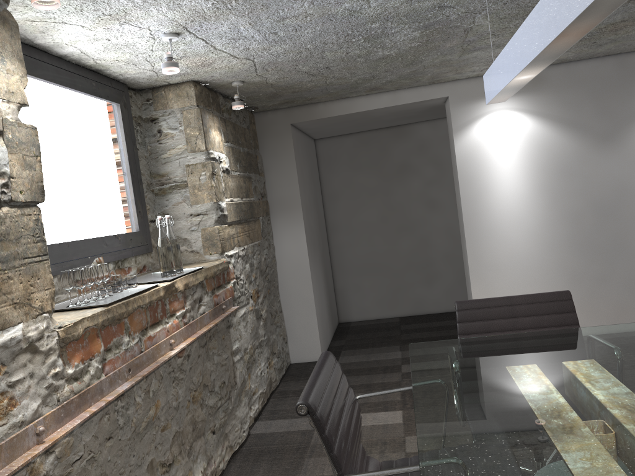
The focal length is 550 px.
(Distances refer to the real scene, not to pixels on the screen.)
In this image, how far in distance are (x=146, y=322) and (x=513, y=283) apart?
3.15m

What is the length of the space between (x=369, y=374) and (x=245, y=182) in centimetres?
171

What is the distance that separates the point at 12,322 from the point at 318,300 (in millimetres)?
3477

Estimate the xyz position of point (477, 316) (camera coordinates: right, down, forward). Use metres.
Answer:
(0.68, 0.33, 2.32)

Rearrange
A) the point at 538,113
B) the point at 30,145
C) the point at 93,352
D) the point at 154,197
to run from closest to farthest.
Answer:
the point at 30,145 < the point at 93,352 < the point at 154,197 < the point at 538,113

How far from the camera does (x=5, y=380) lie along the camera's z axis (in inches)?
56.6

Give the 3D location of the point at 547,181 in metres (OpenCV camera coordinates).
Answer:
(1.80, -0.44, 4.31)

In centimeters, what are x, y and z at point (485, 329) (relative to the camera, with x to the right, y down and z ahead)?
(70, 38, 230)

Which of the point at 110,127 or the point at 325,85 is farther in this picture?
the point at 325,85

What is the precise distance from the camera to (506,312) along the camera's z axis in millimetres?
2298

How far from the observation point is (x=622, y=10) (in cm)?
299

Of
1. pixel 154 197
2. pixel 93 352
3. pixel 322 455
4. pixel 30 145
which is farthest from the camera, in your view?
pixel 154 197

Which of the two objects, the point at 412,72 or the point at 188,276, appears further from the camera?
the point at 412,72

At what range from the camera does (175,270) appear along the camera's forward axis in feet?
8.84

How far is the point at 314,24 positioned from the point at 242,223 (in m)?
1.63

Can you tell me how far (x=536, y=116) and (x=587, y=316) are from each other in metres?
1.62

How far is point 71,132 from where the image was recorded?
258cm

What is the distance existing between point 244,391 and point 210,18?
84.0 inches

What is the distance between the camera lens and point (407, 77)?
3981mm

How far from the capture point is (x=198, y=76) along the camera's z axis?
3178 millimetres

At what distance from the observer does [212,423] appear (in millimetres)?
2824

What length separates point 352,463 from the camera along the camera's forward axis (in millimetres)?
1540

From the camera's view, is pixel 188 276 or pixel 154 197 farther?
pixel 154 197
